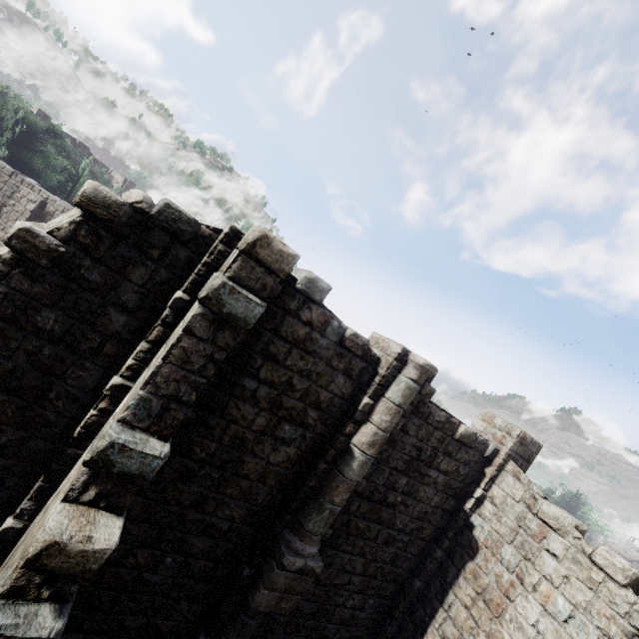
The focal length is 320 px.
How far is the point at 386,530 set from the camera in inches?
326

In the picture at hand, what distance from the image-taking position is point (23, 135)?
24031 mm

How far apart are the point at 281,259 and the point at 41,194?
16660 millimetres

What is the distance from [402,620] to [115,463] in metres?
9.32

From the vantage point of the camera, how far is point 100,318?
5.04 m

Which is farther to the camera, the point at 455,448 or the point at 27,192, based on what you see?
the point at 27,192

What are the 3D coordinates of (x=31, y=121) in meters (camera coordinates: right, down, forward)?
(-21.62, -14.88, 23.98)

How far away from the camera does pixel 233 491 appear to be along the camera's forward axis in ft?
21.3

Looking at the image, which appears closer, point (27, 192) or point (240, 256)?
point (240, 256)

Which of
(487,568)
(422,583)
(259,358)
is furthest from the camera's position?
(422,583)

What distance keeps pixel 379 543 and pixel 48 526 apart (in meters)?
7.48

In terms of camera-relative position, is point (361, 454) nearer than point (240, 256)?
No

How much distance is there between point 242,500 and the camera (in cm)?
662

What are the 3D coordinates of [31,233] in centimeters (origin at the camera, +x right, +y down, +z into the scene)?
(-401, -120, 445)

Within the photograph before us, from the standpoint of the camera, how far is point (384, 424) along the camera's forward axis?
6816mm

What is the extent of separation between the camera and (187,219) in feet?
16.8

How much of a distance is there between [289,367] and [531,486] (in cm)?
717

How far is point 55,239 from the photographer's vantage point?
463 cm

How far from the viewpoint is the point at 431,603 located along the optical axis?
845 cm

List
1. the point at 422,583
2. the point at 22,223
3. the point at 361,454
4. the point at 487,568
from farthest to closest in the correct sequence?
the point at 422,583, the point at 487,568, the point at 361,454, the point at 22,223

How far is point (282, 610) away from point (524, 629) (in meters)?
5.26

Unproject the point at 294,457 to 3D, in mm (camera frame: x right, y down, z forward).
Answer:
(-547, 2972, 6867)

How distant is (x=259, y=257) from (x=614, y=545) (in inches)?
2988
